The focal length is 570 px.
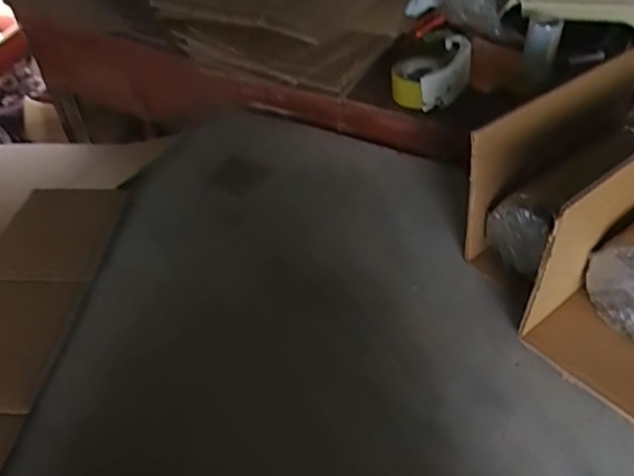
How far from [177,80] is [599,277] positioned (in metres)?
0.944

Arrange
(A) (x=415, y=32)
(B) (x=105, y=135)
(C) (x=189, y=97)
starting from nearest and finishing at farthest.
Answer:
1. (A) (x=415, y=32)
2. (C) (x=189, y=97)
3. (B) (x=105, y=135)

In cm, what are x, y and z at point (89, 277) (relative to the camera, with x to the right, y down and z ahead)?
(-31.2, 5.5, 78.1)

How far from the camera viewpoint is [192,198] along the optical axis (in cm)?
84.2

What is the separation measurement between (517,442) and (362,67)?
2.296 ft

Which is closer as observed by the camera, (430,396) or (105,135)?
(430,396)

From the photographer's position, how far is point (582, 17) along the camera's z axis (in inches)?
37.75

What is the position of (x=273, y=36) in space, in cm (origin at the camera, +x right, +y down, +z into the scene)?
(-7.7, -35.6, 100.8)

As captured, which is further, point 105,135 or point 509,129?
point 105,135

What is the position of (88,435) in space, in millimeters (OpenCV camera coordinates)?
(-233, 201, 581)

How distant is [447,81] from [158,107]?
70.3cm

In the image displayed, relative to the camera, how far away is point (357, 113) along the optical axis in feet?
3.243

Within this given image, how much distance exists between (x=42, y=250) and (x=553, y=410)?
27.22 inches

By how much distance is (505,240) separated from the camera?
705 millimetres

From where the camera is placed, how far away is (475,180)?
684mm

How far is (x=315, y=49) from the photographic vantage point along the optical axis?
997mm

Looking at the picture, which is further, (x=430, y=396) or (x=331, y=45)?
(x=331, y=45)

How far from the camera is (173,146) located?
40.30 inches

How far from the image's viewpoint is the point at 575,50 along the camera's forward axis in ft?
3.195

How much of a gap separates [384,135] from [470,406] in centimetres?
54.2

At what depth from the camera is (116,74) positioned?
120.1 centimetres

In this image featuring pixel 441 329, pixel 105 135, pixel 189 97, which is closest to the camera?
pixel 441 329

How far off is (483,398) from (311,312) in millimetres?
213
